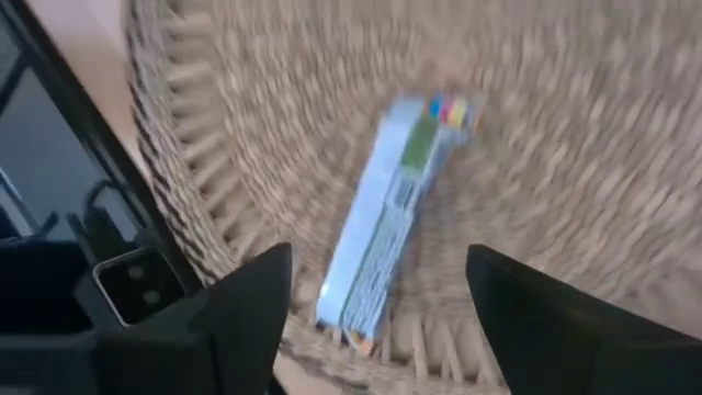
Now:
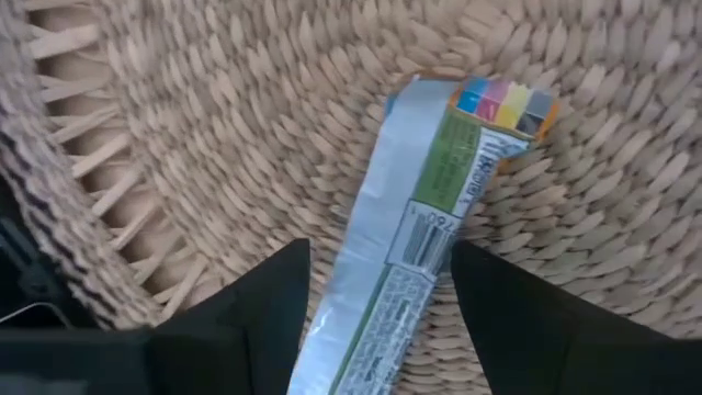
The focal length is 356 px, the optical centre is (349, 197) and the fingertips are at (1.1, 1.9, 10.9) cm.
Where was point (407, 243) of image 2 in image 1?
[396, 193]
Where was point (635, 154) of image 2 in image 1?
[537, 145]
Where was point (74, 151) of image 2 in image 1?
[186, 142]
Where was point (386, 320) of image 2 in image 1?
[384, 246]
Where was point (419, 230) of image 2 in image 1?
[403, 185]
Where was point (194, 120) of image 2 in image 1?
[268, 122]
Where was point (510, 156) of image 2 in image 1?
[458, 143]
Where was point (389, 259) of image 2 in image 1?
[386, 202]
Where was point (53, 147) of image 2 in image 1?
[173, 140]
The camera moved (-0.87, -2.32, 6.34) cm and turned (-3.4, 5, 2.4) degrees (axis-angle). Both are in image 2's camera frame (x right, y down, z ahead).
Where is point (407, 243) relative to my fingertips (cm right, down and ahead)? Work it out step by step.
Same point in image 1: (396, 193)
Lens distortion: small
Corrected for the turn = (396, 193) rotated by (3.4, -5, -2.4) degrees = (364, 171)
Shift in y = 171 - 243 = -72 px
Pixels from centre = 171 - 197 = -26 px
Depth = (focal length × move down - pixels from centre × move ahead) / shift = (356 × (-2.32) - (-26) × 6.34) / (-72) = (-825.92 - (-164.84)) / (-72) = -661.08 / (-72) = 9.2 cm
Right of the camera = (x - centre x) × depth / focal length = (407 - 349) × 9.2 / 356 = 1.5 cm
Down from the camera = (y - centre y) × depth / focal length = (243 - 197) × 9.2 / 356 = 1.2 cm
Offset = (right, down, depth) - fingertips = (1.5, 1.2, 9.2) - (1.1, 1.9, 10.9) = (0.4, -0.7, -1.7) cm
Between the fingers? maybe
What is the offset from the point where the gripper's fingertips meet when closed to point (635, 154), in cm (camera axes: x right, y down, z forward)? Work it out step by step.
Same point in image 1: (537, 145)
Lens distortion: small
Corrected for the turn = (537, 145) rotated by (3.4, -5, -2.4) degrees = (498, 119)
Shift in x = 498 - 635 = -137 px
Pixels from centre = 498 - 349 = 149 px
Depth = (focal length × move right - pixels from centre × move ahead) / shift = (356 × (-0.87) - 149 × 6.34) / (-137) = (-309.72 - 944.66) / (-137) = -1254.38 / (-137) = 9.2 cm
Right of the camera = (x - centre x) × depth / focal length = (635 - 349) × 9.2 / 356 = 7.4 cm
Down from the camera = (y - centre y) × depth / focal length = (154 - 197) × 9.2 / 356 = -1.1 cm
Offset = (right, down, depth) - fingertips = (7.4, -1.1, 9.2) - (1.1, 1.9, 10.9) = (6.3, -3.0, -1.7) cm
Between the fingers? no
